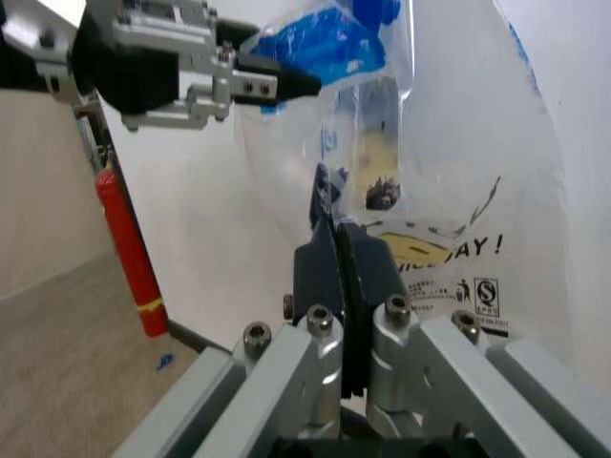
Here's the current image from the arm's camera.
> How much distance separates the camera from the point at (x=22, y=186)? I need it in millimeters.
Estimated at 1599 mm.
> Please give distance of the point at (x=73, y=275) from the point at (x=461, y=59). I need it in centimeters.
About 196.2 cm, straight-line.
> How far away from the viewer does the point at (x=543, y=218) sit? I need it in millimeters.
Around 306 mm.
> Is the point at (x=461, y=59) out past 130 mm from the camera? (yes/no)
yes
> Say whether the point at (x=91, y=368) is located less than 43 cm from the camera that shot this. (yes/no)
no
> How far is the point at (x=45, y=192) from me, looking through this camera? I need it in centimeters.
165.7 cm.
